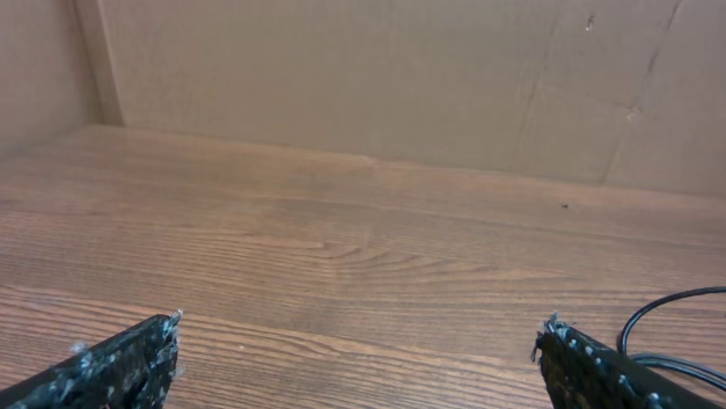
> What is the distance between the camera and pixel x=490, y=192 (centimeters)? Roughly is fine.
55 cm.
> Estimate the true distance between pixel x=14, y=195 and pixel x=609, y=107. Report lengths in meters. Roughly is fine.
0.80 m.
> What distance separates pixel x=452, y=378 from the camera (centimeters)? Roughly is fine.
28 cm.
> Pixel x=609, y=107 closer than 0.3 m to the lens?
No.
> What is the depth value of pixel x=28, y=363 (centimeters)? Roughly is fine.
26 cm.
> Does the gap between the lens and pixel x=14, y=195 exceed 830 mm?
No.
